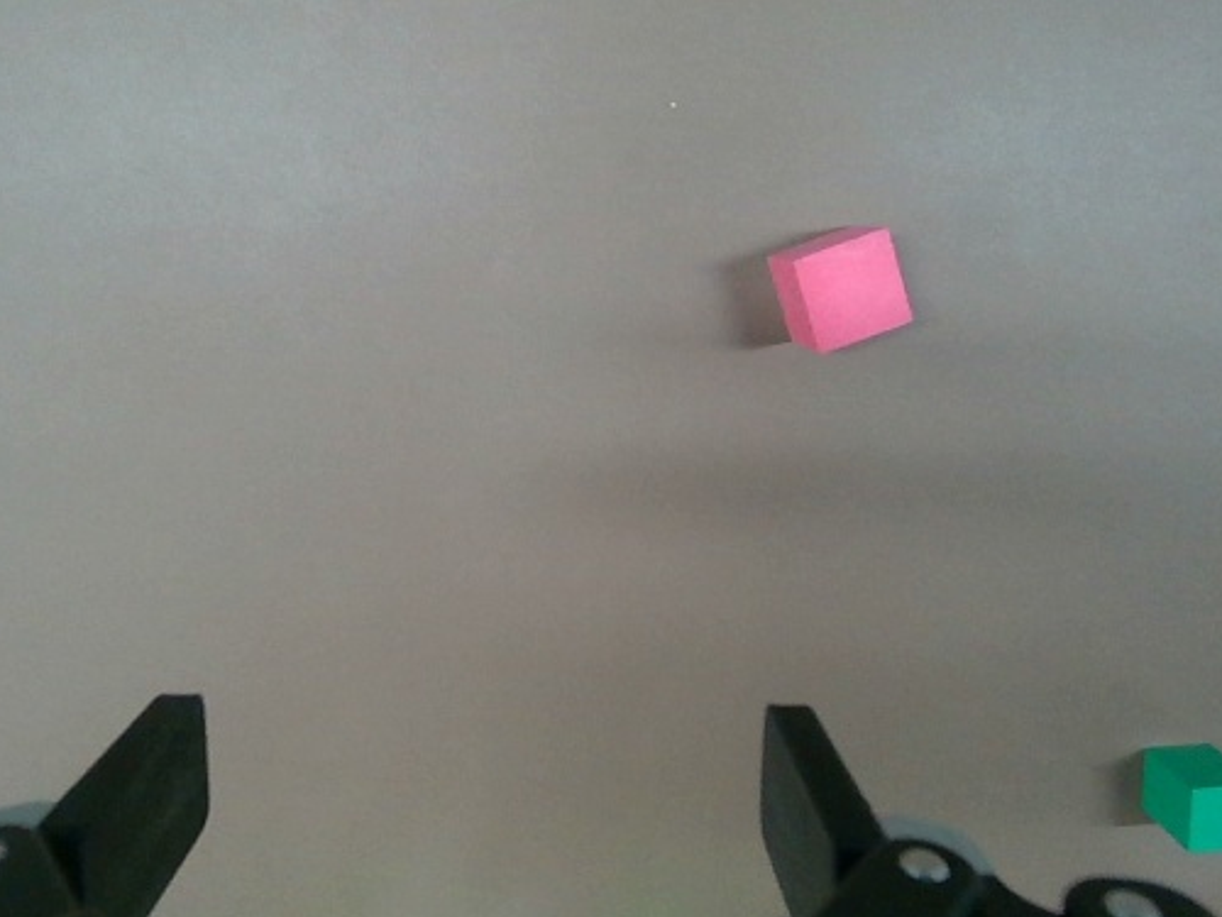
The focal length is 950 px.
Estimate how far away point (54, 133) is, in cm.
59.1
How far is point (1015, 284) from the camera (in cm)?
62.2
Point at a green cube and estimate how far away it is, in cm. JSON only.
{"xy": [1203, 798], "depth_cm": 63.9}
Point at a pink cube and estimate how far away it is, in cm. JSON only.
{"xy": [839, 279], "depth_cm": 55.9}
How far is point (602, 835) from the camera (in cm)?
69.0
